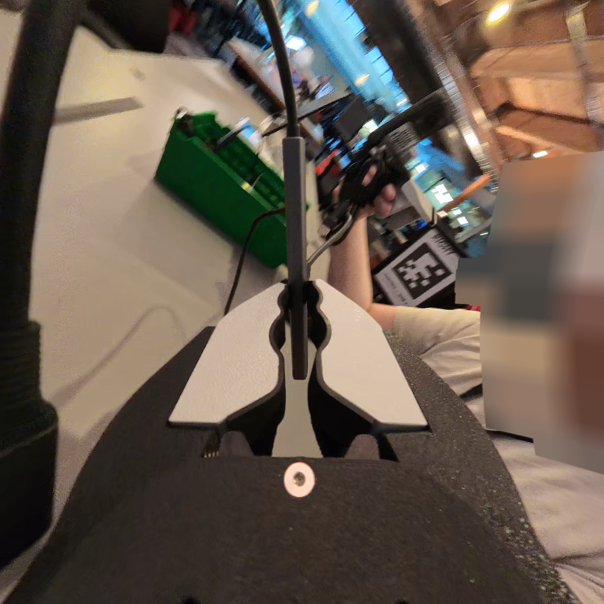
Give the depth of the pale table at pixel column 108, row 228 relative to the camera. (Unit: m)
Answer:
~0.311 metres.
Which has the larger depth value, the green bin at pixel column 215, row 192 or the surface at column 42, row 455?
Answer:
The green bin at pixel column 215, row 192.
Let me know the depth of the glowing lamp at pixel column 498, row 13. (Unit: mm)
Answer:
~3636 millimetres.
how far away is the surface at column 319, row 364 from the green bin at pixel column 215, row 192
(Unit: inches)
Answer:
~17.2 inches.
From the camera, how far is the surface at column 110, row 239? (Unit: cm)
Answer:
~30.5 centimetres.
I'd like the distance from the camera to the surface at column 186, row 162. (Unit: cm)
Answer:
~40.4 centimetres.
